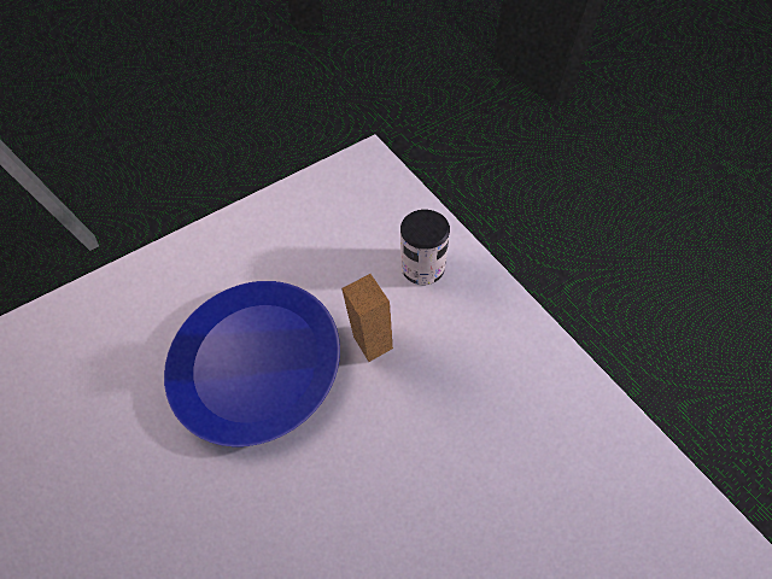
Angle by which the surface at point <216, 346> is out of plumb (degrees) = 90 deg
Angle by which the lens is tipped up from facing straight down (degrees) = 30 deg
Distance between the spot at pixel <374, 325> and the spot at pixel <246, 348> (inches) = 9 inches
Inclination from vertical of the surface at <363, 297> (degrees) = 90 deg
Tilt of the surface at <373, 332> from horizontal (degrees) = 90 deg
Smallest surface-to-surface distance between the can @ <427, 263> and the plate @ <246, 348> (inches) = 5 inches
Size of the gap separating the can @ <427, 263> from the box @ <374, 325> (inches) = 4 inches
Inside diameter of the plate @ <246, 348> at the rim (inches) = 10 inches
